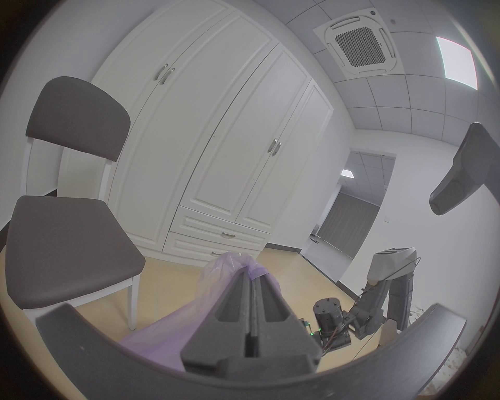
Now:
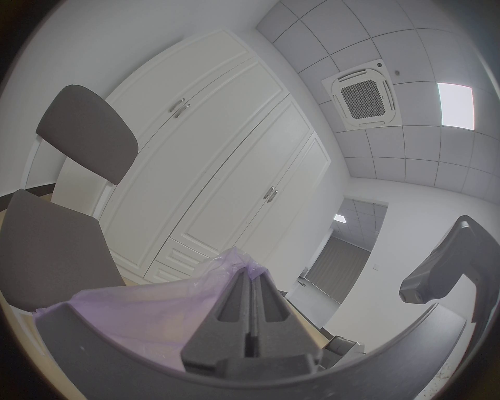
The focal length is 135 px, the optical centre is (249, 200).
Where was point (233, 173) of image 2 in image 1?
[232, 129]
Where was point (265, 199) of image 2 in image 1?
[269, 153]
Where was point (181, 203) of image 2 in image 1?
[185, 168]
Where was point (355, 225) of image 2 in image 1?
[363, 180]
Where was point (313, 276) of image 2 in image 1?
[324, 233]
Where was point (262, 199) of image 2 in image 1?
[266, 152]
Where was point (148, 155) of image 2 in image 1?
[142, 127]
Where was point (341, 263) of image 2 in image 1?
[351, 219]
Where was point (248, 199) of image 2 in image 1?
[252, 155]
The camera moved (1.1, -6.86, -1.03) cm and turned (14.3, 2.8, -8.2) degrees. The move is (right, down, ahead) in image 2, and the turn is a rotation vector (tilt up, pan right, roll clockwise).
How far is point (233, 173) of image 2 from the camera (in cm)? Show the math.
Same point in image 1: (232, 129)
Lens distortion: too large to triangulate
Estimated depth ≈ 81.5 cm
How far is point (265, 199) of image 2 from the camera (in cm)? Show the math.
Same point in image 1: (269, 153)
Lens distortion: small
With the camera's turn undone = (269, 153) rotated by (-14.3, -2.8, 8.2) degrees = (265, 191)
Shift in y = 191 - 199 = -8 px, too small to triangulate
Estimated depth ≈ 95.9 cm
